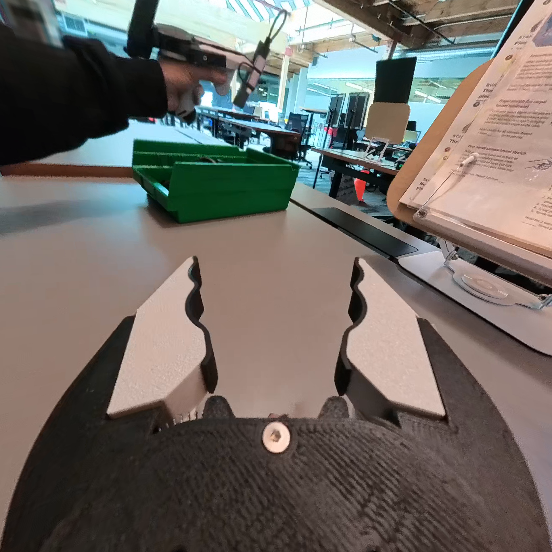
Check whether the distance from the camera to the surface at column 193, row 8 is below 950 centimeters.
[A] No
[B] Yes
[B] Yes
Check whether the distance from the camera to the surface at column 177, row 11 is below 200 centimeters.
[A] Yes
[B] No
[B] No
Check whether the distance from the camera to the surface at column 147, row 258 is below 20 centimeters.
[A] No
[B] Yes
[A] No
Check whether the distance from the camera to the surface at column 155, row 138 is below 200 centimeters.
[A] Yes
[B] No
[A] Yes
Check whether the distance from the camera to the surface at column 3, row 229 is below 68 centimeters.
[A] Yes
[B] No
[A] Yes
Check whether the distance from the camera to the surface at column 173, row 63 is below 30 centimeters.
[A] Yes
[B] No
[B] No
